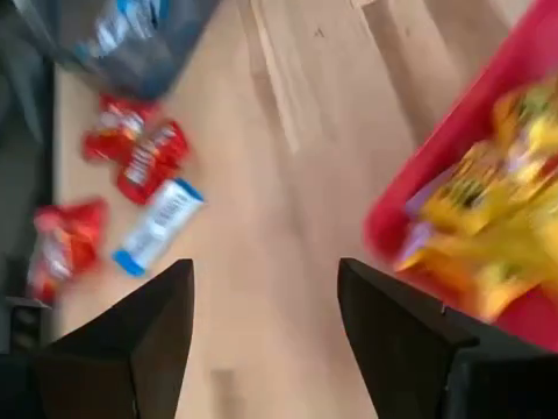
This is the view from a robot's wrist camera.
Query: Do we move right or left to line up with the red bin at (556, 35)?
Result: Right
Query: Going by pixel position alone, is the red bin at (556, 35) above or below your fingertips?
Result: Above
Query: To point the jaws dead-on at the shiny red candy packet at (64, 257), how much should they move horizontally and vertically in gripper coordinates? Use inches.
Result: Left: 6.2 in and down: 3.8 in
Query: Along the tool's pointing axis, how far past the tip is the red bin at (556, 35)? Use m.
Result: Approx. 0.146 m
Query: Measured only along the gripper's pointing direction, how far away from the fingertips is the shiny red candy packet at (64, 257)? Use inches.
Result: Approx. 7.5 in
